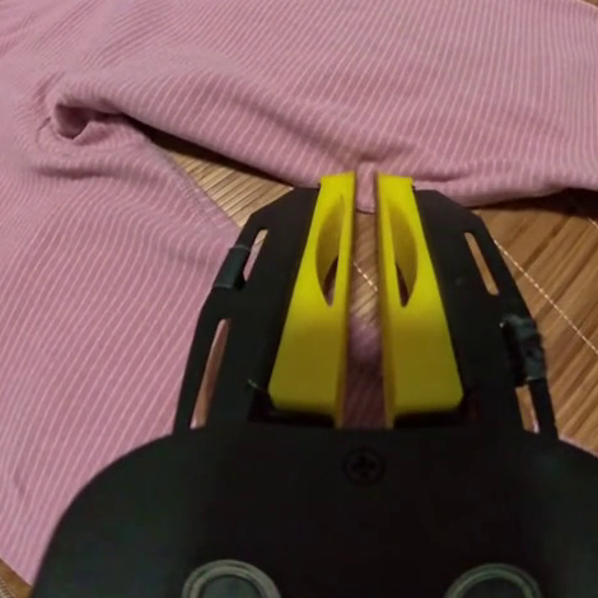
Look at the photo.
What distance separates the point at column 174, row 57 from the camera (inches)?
7.5
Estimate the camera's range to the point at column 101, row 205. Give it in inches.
7.4
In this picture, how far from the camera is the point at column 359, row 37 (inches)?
7.4
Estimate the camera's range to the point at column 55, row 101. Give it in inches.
7.1
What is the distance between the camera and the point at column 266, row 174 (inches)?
7.5
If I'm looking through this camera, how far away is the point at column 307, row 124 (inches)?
6.6
